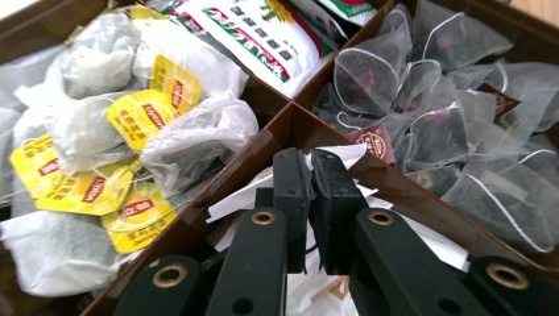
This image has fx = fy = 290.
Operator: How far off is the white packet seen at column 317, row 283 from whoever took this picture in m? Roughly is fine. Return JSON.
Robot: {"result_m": 0.11}
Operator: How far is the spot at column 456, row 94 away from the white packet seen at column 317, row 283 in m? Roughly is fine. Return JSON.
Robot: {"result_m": 0.11}
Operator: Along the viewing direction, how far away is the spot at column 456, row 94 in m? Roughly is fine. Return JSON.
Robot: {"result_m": 0.14}
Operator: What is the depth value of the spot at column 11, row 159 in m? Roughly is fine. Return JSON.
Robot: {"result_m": 0.13}
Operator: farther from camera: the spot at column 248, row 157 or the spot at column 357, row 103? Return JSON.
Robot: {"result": "spot at column 357, row 103"}
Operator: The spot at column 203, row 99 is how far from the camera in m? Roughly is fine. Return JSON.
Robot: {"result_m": 0.14}
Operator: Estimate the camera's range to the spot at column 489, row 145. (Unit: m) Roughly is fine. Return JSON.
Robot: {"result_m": 0.14}
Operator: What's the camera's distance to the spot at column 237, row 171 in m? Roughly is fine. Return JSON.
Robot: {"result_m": 0.13}
